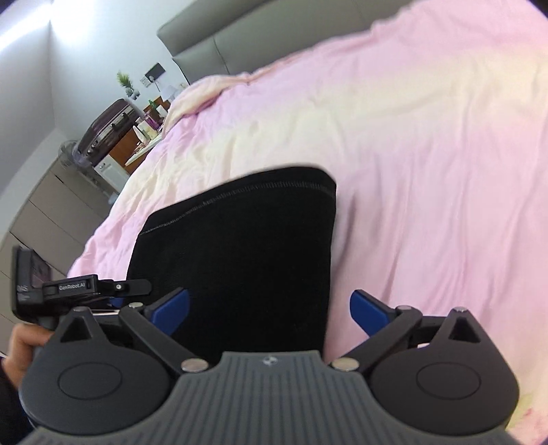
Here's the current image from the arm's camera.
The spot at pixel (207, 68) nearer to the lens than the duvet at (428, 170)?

No

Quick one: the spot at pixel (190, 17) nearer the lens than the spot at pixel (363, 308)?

No

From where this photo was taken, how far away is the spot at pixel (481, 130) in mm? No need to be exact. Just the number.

220

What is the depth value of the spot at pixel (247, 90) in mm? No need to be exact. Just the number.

674

